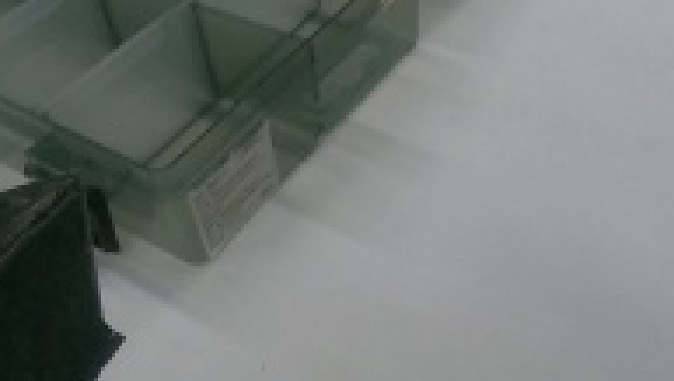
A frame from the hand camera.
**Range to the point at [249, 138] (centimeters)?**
21.6 cm

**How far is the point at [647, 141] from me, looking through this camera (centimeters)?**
23.8 cm

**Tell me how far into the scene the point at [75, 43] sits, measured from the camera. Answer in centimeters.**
27.3 cm

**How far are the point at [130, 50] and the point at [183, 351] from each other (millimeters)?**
93 mm

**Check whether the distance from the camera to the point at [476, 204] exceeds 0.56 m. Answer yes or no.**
no

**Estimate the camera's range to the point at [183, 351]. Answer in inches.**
8.0 in

